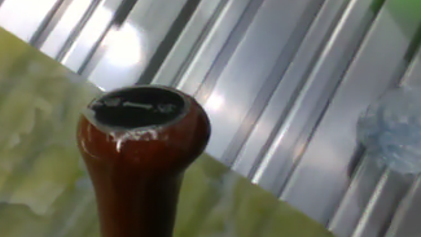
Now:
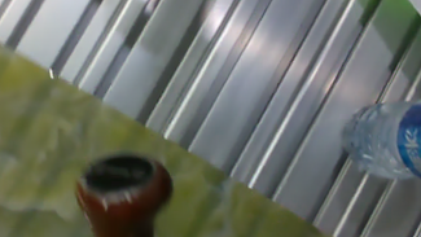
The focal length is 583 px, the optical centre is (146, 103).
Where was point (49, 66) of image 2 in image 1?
[28, 41]
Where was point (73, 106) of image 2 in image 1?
[53, 84]
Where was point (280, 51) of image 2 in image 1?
[285, 33]
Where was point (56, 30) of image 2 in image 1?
[38, 1]
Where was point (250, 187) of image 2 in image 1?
[255, 182]
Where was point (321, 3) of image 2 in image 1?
out of view
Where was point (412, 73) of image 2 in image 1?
out of view
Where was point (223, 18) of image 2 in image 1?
out of view
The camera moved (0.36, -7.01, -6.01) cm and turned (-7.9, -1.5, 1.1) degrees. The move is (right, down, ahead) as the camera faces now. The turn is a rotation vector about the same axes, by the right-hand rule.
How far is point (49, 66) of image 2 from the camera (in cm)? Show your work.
Same point in image 1: (28, 41)
Lens distortion: small
Without the rotation = (28, 41) rotated by (7.9, 1.5, -1.1) degrees = (39, -39)
Parallax in y = -39 - 66 = -105 px
Pixels from centre = -39 - 103 = -142 px
Depth = (focal length · move down - pixels from centre · move ahead) / parallax = (583 · (-7.01) - (-142) · (-6.01)) / (-105) = (-4086.83 - 853.42) / (-105) = -4940.25 / (-105) = 47.0 cm
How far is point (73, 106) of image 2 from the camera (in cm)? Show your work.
Same point in image 1: (53, 84)
Lens distortion: small
Without the rotation = (53, 84) rotated by (7.9, 1.5, -1.1) degrees = (66, 5)
Parallax in y = 5 - 106 = -101 px
Pixels from centre = 5 - 103 = -98 px
Depth = (focal length · move down - pixels from centre · move ahead) / parallax = (583 · (-7.01) - (-98) · (-6.01)) / (-101) = (-4086.83 - 588.98) / (-101) = -4675.81 / (-101) = 46.3 cm
